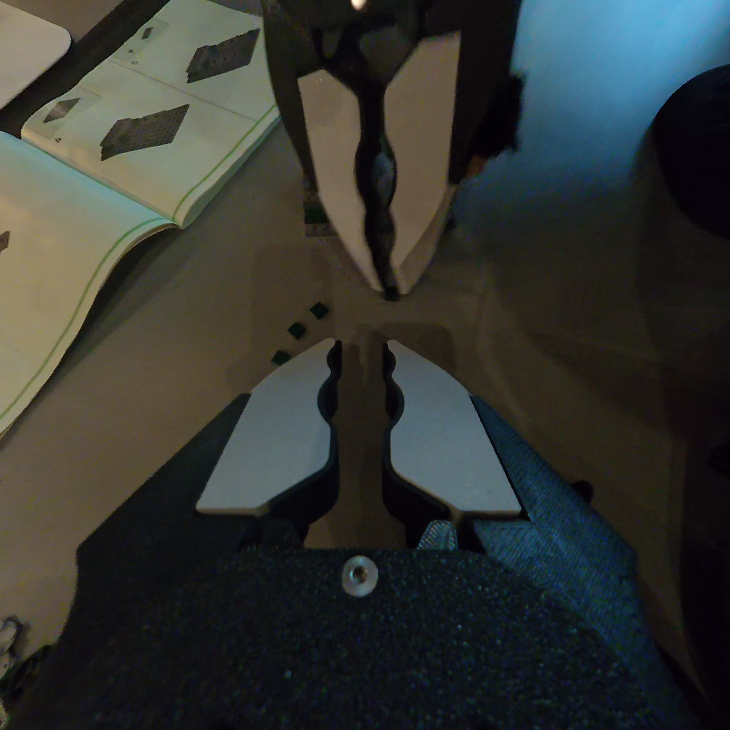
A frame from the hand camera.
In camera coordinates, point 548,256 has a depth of nineteen centimetres.
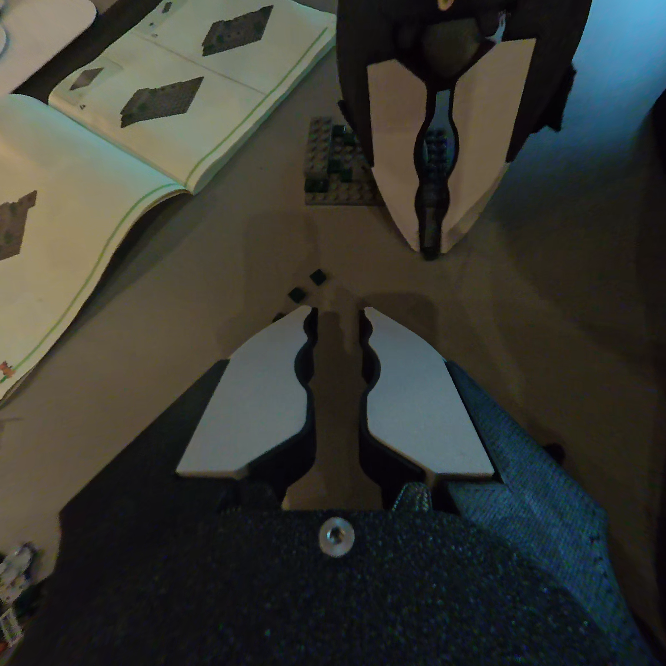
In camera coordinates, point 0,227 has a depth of twenty-two centimetres.
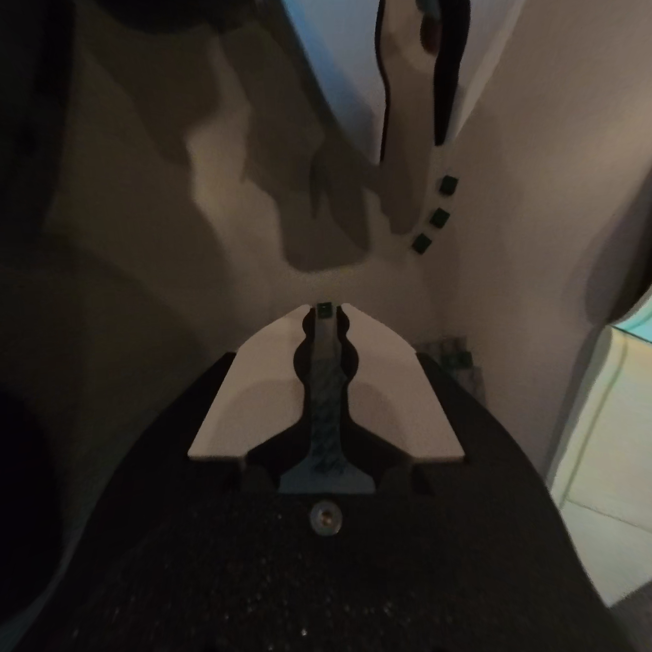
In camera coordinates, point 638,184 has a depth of sixteen centimetres.
